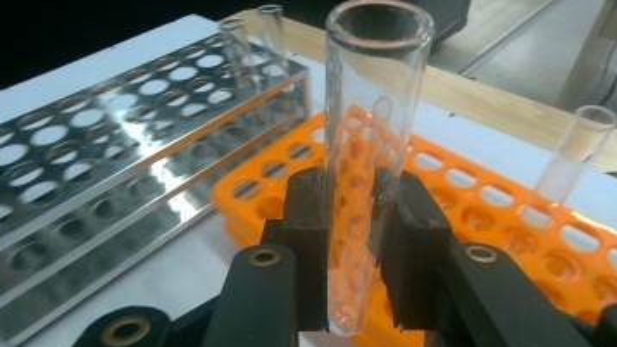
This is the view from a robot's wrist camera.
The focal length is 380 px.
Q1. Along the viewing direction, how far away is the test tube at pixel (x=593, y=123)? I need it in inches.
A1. 5.8 in

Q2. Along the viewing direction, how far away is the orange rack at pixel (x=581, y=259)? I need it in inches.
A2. 7.1 in

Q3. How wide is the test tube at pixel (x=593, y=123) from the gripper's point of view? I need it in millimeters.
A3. 14 mm

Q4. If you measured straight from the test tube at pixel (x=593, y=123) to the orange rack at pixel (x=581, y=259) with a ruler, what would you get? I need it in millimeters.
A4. 70 mm

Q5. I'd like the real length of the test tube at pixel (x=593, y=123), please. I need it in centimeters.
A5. 6.8 cm

